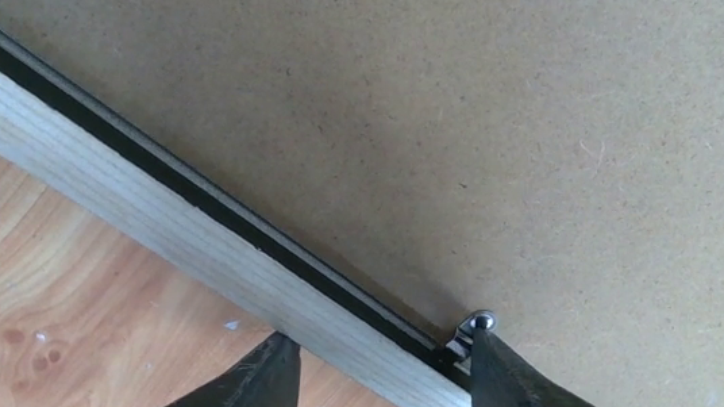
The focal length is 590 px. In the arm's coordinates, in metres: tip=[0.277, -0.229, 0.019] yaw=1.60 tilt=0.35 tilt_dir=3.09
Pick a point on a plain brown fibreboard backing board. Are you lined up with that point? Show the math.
Plain brown fibreboard backing board: at (604, 139)
Spot straight below the gripper: (384, 341)
Error right in the image ≈ 0.047 m
Error up in the image ≈ 0.053 m
Image right, in the arm's axes = (cos(yaw), sin(yaw)) = (cos(1.60), sin(1.60)) = (-0.029, 1.000)
Image up, in the arm's axes = (-sin(yaw), cos(yaw)) = (-1.000, -0.029)
Move = error right × image right + error up × image up = 0.047 × (-0.029, 1.000) + 0.053 × (-1.000, -0.029) = (-0.054, 0.045) m
Target = tip + move = (0.277, -0.229) + (-0.054, 0.045) = (0.223, -0.184) m
Length of the move = √((-0.054)² + 0.045²) = 0.070 m
Lined up (within 0.02 m)? 0.070 ≥ 0.02, so no
